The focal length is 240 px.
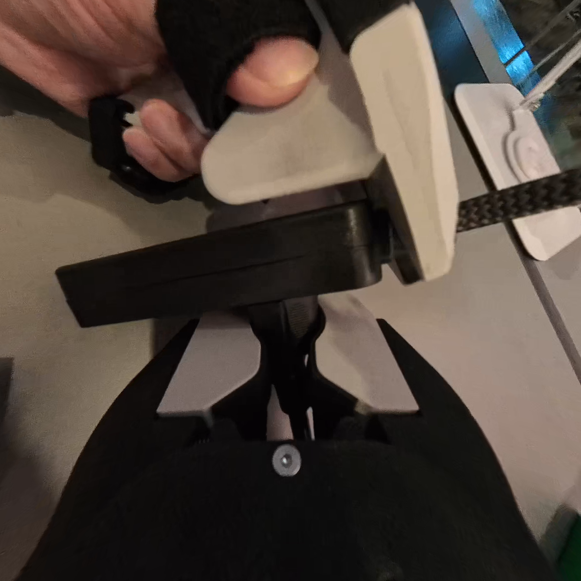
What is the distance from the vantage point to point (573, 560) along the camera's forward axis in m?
0.19

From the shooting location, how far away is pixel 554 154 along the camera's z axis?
216.2cm

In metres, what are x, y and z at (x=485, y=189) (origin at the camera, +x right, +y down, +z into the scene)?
(0.213, -0.110, 0.266)

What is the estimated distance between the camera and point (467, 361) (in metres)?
0.20

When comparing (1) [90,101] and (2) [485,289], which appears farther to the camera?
(2) [485,289]

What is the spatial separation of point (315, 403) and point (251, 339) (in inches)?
1.17

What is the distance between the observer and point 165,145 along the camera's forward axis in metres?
0.10

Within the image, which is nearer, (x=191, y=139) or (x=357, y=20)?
(x=357, y=20)

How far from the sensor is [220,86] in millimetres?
61

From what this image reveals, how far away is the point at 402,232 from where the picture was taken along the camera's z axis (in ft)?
0.20

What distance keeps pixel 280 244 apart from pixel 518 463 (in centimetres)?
28.1

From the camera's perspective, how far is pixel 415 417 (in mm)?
62

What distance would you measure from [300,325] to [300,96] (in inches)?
2.72

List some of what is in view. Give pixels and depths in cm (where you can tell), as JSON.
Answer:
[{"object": "beige table", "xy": [63, 220], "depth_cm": 12.1}, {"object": "white flat plate", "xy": [509, 163], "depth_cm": 28.9}, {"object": "braided cord", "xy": [518, 201]}, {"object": "black plug", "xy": [292, 346], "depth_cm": 9.2}, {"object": "power strip", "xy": [220, 264], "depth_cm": 7.6}]

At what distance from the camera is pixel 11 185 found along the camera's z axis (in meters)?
0.12

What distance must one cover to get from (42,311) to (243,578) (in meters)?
0.13

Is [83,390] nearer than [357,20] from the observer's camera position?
No

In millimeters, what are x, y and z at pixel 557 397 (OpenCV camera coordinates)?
(262, 105, 239)
